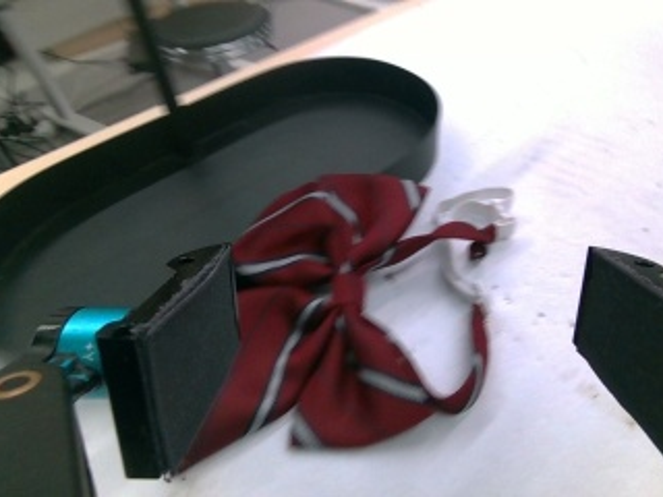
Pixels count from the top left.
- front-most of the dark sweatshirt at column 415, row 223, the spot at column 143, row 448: dark sweatshirt not found
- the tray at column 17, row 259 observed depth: 10.7 in
